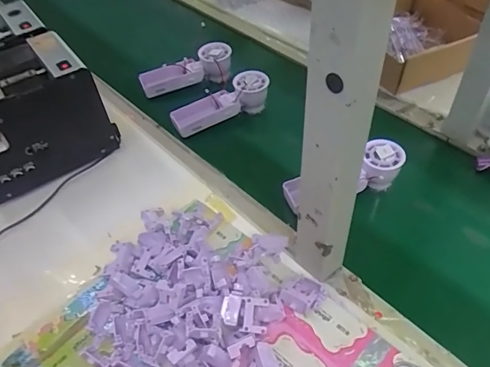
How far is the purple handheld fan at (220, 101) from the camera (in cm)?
73.3
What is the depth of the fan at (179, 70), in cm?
81.1
